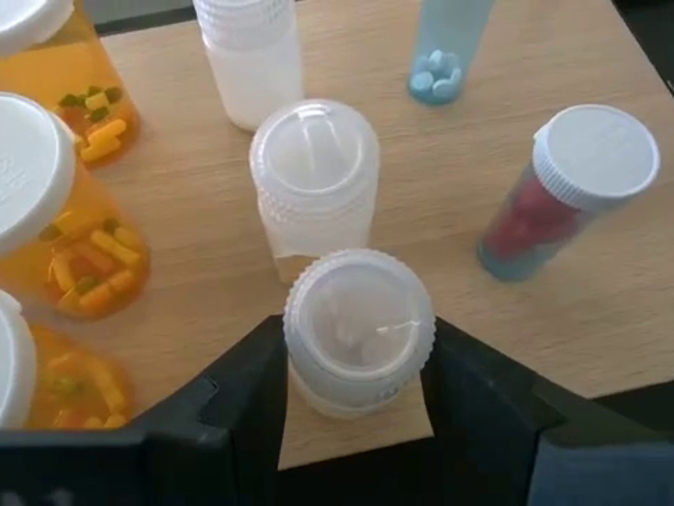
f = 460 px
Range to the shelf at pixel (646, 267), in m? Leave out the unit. 0.165
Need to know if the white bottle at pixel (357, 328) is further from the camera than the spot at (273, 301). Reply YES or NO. NO
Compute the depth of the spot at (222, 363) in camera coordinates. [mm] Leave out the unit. 79
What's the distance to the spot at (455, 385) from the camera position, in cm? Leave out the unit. 8.4
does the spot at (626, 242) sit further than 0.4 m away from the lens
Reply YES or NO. NO
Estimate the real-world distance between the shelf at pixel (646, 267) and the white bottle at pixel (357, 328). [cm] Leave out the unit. 12.6
